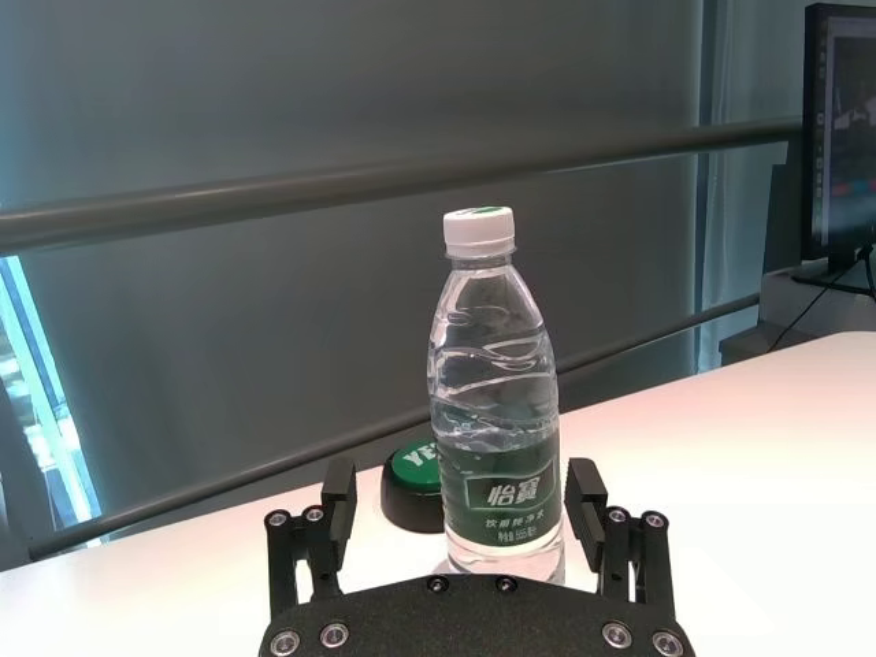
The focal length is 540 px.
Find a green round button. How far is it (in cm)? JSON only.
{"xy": [415, 461], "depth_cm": 39.7}
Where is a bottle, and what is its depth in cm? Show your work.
Pixel: (490, 355)
Edge pixels: (430, 403), (556, 391)
Apparent size = √((556 − 430)² + (403 − 391)²) = 127 px
True size ≈ 6.0 cm
Distance from the camera = focal length × true size / apparent size = 540 × 6.0 / 127 = 25.5 cm
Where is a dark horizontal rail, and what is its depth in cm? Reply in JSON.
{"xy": [101, 526], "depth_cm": 63.0}
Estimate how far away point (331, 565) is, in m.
0.133
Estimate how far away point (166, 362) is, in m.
0.832
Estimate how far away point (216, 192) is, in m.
0.568
